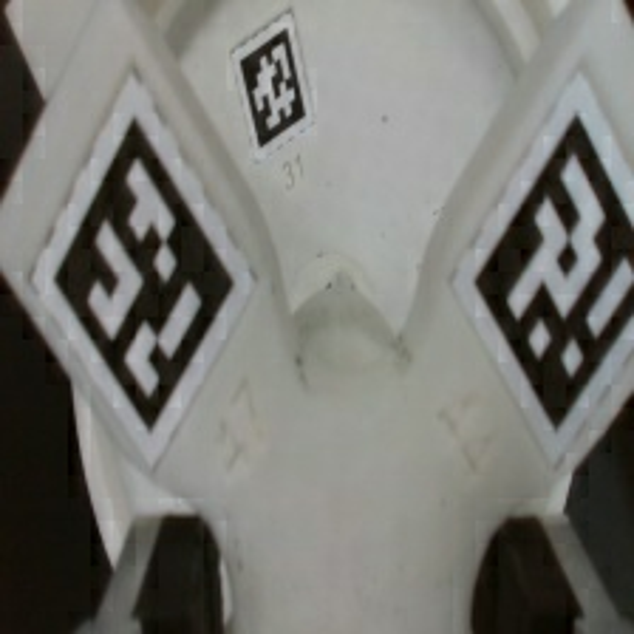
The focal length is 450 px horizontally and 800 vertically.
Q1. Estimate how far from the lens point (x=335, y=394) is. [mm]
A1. Roughly 68 mm.

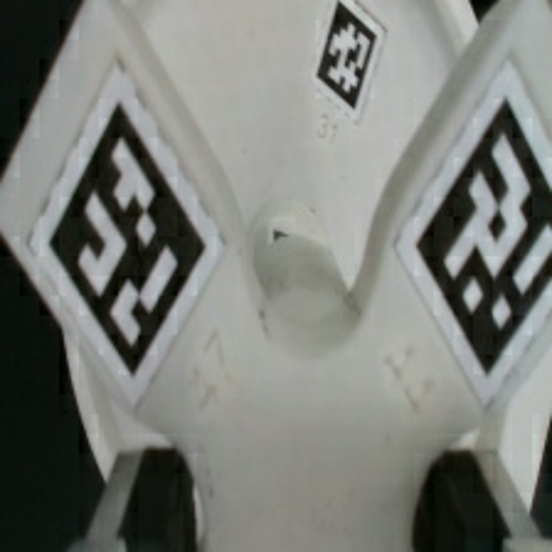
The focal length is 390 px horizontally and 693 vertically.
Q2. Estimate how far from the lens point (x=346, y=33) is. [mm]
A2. Roughly 172 mm.

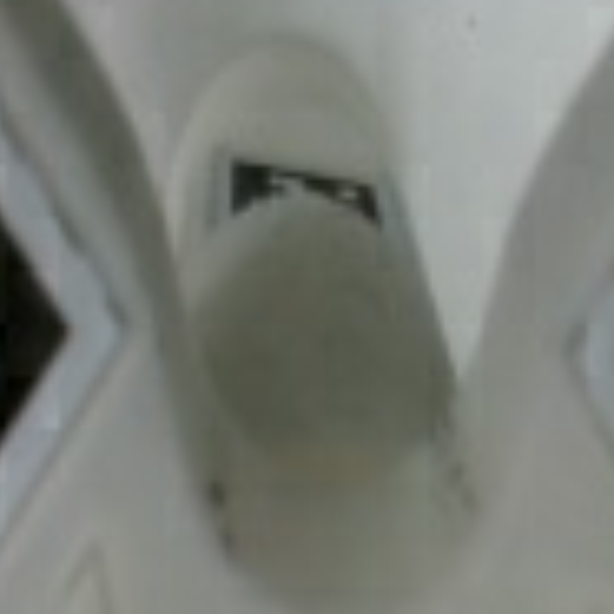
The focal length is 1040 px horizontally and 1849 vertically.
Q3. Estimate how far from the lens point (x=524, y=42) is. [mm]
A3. Roughly 177 mm.

